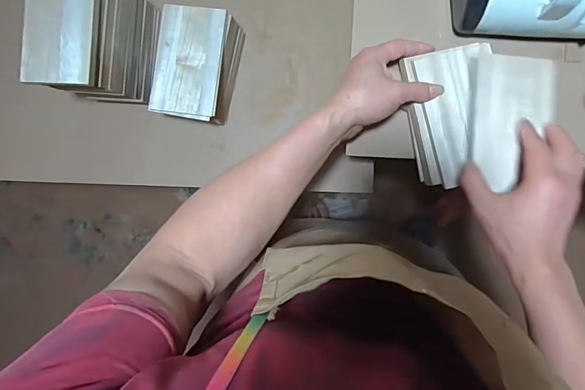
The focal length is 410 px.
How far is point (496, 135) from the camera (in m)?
0.465
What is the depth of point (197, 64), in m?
0.601
